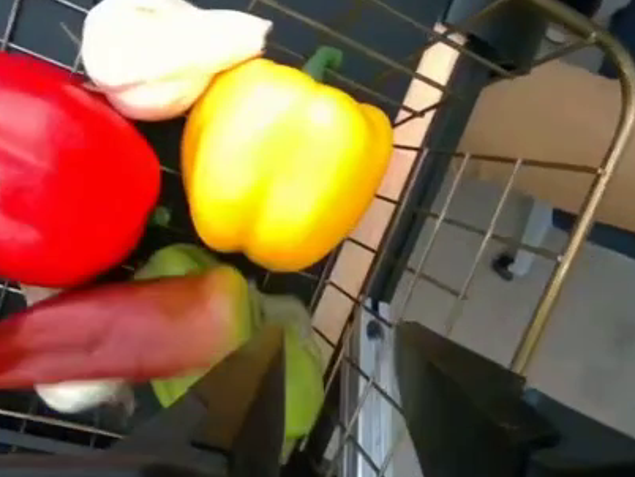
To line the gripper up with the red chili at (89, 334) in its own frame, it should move 8.2 cm left and 3.2 cm down.
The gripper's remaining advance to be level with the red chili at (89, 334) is 6.6 cm.
